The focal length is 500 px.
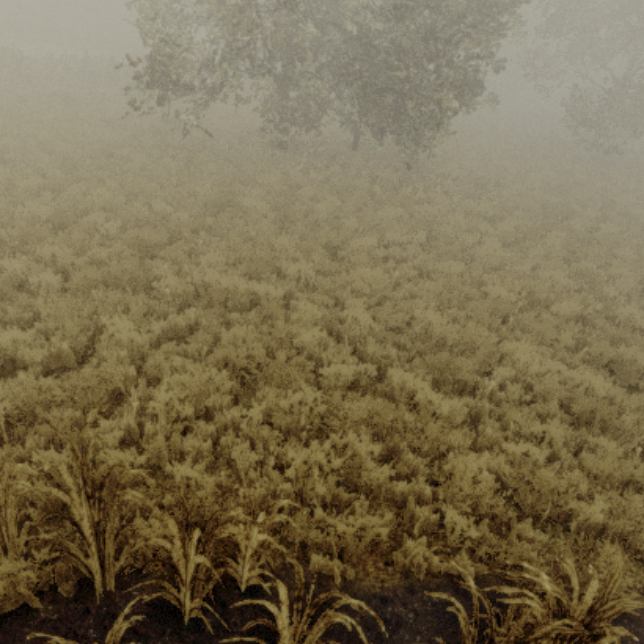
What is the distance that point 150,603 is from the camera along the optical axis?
423 centimetres

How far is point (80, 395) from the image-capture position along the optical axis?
592 cm

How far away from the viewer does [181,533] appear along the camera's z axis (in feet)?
12.6

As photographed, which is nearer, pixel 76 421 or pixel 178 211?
pixel 76 421

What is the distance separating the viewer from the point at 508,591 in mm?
3712

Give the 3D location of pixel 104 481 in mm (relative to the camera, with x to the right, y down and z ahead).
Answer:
(-1613, 1185, 3561)

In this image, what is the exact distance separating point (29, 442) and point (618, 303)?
11.2 m

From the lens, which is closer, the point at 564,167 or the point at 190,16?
the point at 190,16

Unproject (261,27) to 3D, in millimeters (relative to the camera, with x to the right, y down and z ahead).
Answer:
(-1592, -7466, 13261)

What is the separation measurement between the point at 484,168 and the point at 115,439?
2242 centimetres

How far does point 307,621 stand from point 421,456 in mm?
3411

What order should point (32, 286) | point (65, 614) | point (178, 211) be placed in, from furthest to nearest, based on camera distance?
point (178, 211), point (32, 286), point (65, 614)

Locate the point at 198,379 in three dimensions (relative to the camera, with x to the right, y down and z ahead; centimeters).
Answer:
(-151, 71, 600)

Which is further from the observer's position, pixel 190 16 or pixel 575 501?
pixel 190 16

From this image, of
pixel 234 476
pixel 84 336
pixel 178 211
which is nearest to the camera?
pixel 234 476

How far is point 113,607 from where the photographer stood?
4.15m

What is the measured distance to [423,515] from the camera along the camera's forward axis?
534 centimetres

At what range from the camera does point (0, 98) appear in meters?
21.7

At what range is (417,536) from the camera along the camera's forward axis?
16.7ft

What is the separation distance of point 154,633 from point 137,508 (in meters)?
1.20

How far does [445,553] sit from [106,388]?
15.2 ft

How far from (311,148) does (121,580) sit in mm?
18434
